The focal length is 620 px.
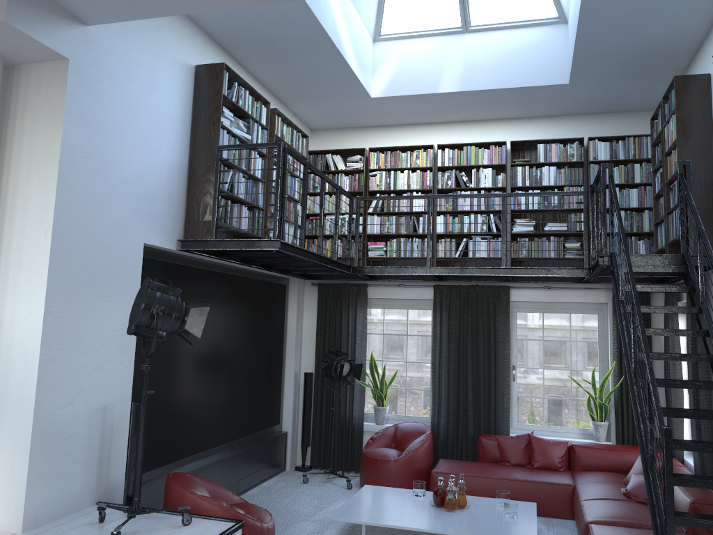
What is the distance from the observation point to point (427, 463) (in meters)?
6.90

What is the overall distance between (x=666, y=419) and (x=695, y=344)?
1.83 m

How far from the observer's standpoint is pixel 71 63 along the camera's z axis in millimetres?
4129

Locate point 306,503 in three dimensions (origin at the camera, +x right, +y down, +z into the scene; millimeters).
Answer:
(-522, 2692, 6377)

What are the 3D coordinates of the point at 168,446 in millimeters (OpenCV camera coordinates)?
(-1648, 1792, 5419)

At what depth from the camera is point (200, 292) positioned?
19.5ft

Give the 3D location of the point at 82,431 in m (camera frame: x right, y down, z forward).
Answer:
(-1.87, 1.29, 4.22)

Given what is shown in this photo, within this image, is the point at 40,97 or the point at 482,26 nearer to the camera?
the point at 40,97

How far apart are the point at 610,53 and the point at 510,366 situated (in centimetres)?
378

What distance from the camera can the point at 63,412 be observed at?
404 cm

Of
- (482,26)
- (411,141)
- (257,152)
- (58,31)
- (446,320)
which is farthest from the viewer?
(411,141)

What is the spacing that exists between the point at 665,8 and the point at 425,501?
4.79 m

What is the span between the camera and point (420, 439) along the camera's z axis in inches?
274

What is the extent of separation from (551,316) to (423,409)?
198 centimetres

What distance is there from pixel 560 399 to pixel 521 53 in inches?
161

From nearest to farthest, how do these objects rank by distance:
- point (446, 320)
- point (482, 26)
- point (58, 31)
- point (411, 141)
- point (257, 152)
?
point (58, 31) → point (257, 152) → point (482, 26) → point (446, 320) → point (411, 141)

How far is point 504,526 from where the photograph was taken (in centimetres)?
505

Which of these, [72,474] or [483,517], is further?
[483,517]

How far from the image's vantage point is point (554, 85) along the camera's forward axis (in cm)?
679

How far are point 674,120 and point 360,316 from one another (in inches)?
166

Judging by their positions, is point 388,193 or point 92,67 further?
point 388,193

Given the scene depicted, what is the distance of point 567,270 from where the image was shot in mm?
6579

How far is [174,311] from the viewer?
391 cm
